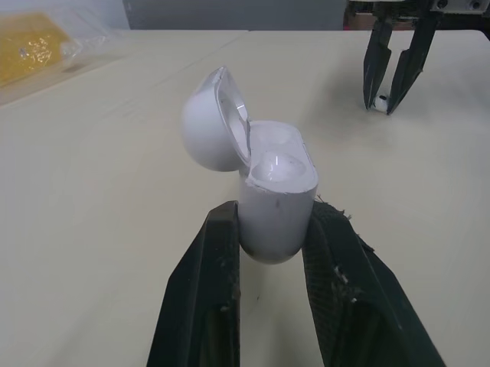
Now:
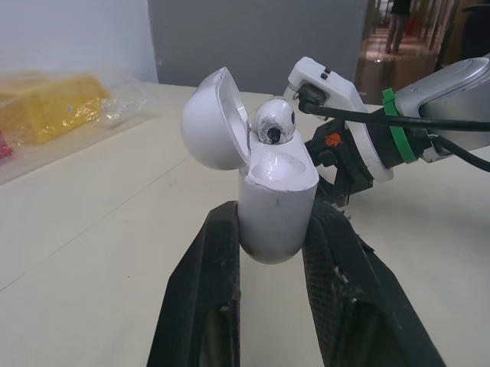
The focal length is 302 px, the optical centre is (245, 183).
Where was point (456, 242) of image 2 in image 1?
[427, 147]
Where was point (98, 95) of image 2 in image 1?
[51, 34]
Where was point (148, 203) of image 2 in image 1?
[98, 135]
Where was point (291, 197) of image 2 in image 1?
moved
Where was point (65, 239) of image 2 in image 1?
[5, 173]
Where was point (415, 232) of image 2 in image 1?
[383, 139]
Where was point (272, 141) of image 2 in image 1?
moved
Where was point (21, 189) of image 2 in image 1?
out of view
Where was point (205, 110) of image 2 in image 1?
moved
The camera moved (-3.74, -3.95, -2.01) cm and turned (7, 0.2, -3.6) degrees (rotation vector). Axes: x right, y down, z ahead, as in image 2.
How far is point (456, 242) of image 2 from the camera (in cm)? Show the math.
Same point in image 1: (427, 147)
Lens distortion: small
Corrected for the turn = (427, 147) rotated by (-7, -0.2, 3.6) degrees = (425, 195)
Shift in y = 195 - 242 = -47 px
Pixels from centre = 195 - 183 = 12 px
Depth = (focal length * move down - pixels from centre * move ahead) / shift = (302 * (-3.95) - 12 * (-2.01)) / (-47) = (-1192.9 - (-24.12)) / (-47) = -1168.78 / (-47) = 24.9 cm
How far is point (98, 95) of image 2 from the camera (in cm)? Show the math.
Same point in image 1: (51, 34)
Lens distortion: small
Corrected for the turn = (51, 34) rotated by (-7, -0.2, 3.6) degrees = (68, 66)
Shift in x = 68 - 98 = -30 px
Pixels from centre = 68 - 245 = -177 px
Depth = (focal length * move right - pixels from centre * move ahead) / shift = (302 * (-3.74) - (-177) * (-2.01)) / (-30) = (-1129.48 - 355.77) / (-30) = -1485.25 / (-30) = 49.5 cm
